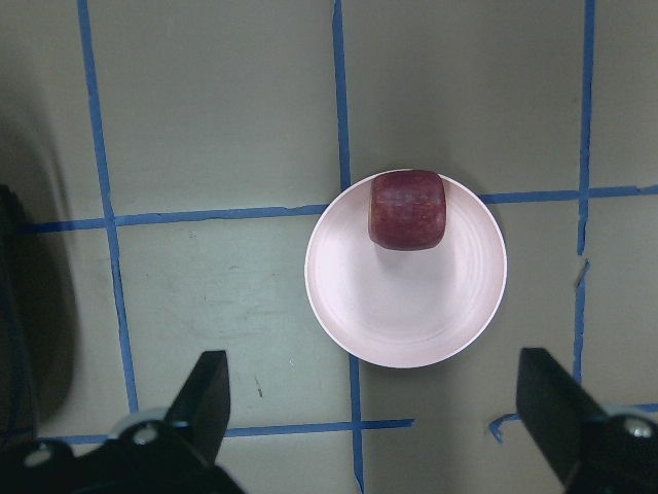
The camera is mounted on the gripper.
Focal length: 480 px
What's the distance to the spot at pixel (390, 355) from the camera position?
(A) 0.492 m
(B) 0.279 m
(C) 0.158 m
(A)
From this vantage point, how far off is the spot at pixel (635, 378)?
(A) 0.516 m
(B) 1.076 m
(A)
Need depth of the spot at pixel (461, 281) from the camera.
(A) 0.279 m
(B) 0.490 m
(B)
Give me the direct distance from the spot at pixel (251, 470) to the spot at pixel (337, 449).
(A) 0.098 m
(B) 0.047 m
(A)
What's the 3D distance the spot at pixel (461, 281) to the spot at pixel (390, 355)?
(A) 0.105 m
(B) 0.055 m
(A)
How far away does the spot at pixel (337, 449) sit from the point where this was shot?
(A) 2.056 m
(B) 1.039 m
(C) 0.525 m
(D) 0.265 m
(C)
